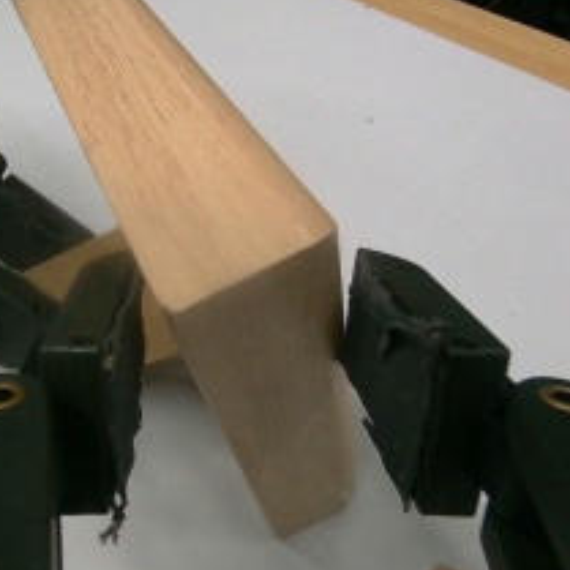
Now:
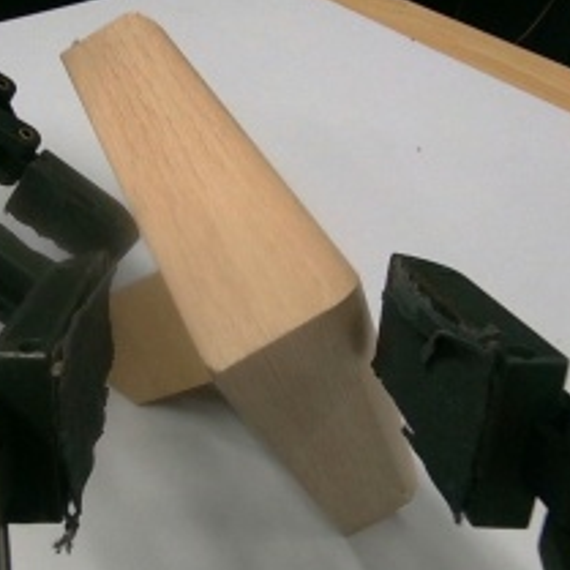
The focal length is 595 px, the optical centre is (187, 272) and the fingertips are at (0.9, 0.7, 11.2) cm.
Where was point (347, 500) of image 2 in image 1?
[287, 495]
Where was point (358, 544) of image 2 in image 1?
[299, 542]
